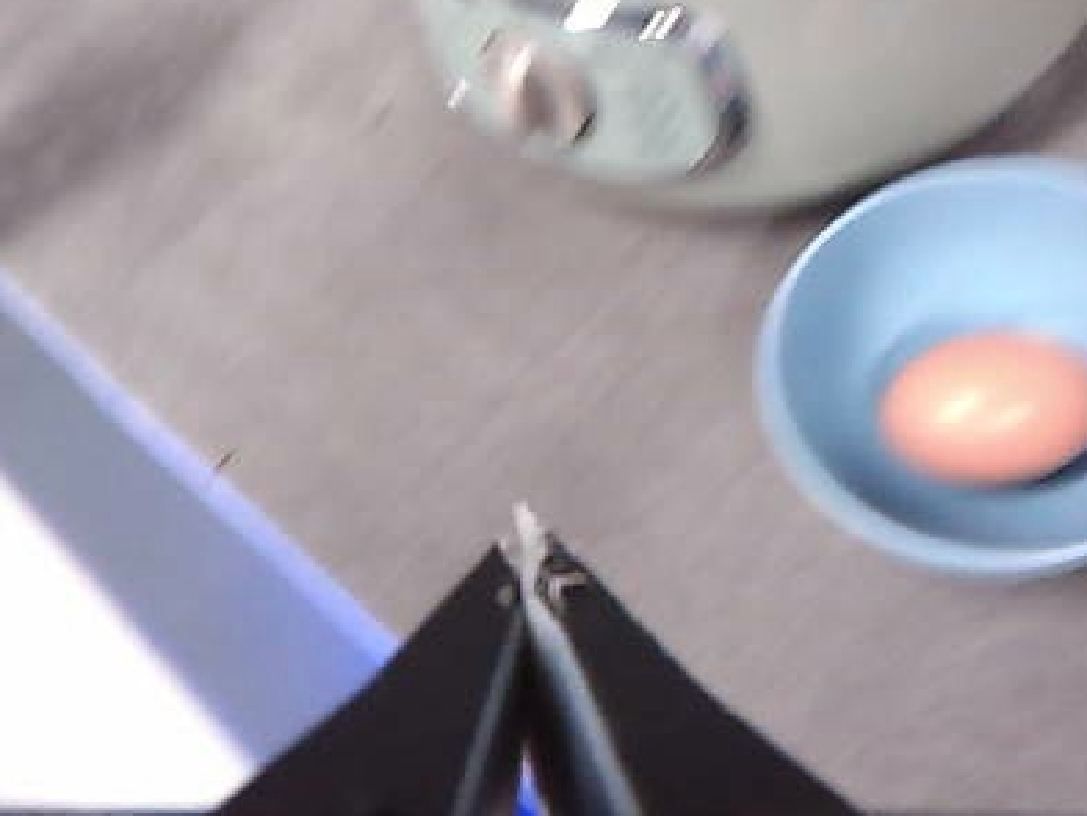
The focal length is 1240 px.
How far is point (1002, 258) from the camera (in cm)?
37.6
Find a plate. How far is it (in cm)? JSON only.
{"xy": [842, 449], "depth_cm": 36.7}
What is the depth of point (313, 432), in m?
0.449
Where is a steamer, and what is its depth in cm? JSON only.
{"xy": [814, 34], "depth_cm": 34.7}
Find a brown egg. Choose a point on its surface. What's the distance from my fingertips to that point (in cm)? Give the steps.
Where the fingertips would meet: at (530, 571), depth ≈ 13.4 cm
Brown egg: at (994, 408), depth ≈ 34.7 cm
Ahead = object depth - fingertip depth = 34.7 - 13.4 = 21.3 cm
Right of the fingertips ≈ 12.8 cm
Down from the fingertips ≈ -0.5 cm
Total distance = √(ahead² + right² + down²) = √(21.3² + 12.8² + (-0.5)²) = 24.9 cm
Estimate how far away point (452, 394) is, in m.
0.441
